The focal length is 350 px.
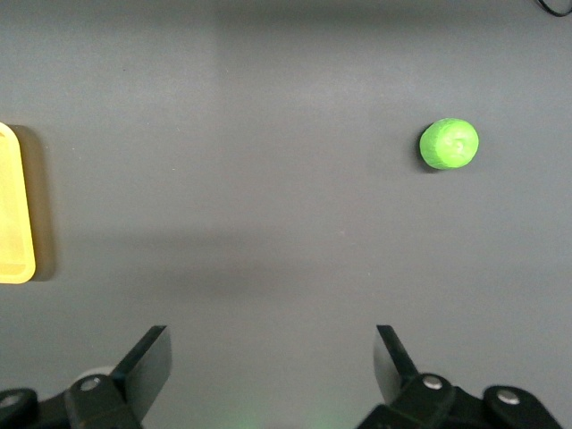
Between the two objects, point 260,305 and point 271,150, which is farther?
point 260,305

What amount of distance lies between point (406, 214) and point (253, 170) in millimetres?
257

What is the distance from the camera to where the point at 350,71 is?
51.5cm

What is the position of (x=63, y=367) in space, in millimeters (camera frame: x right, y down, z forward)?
(-421, 284, 639)

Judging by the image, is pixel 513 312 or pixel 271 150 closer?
pixel 271 150

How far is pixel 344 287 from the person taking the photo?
0.592m

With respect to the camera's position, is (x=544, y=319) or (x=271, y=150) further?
(x=544, y=319)

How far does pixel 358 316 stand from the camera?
1.981 ft

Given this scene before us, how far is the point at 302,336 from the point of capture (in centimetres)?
61.5

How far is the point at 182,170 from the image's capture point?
1.814 feet

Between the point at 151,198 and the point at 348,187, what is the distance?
320 millimetres

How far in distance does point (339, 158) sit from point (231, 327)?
34.8 cm

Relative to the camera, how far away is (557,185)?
0.546m

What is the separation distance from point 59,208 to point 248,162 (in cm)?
32.9

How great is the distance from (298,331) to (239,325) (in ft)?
0.339

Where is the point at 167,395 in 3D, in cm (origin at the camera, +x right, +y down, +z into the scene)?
(-22.8, 34.0, 64.9)

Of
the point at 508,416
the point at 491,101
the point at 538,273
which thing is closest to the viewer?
the point at 508,416

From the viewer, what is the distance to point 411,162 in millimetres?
543

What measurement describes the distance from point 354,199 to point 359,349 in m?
0.272

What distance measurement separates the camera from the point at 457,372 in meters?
0.625

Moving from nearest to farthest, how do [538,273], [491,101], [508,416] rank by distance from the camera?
[508,416] < [491,101] < [538,273]

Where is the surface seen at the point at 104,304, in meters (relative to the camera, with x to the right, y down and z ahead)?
(-0.327, 0.157, 0.609)

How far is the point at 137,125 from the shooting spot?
0.539 m
